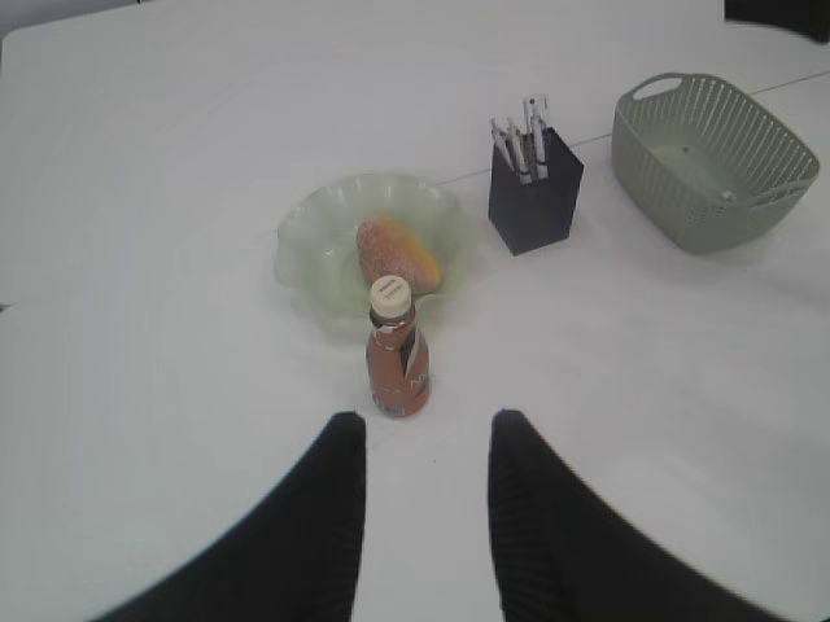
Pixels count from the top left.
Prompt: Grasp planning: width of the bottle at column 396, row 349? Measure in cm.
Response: About 5.2 centimetres

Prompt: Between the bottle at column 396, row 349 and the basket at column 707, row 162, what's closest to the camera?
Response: The bottle

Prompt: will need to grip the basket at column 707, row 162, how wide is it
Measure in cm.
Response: About 18.5 centimetres

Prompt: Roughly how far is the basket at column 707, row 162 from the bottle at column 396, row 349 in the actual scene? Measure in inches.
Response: About 21.0 inches

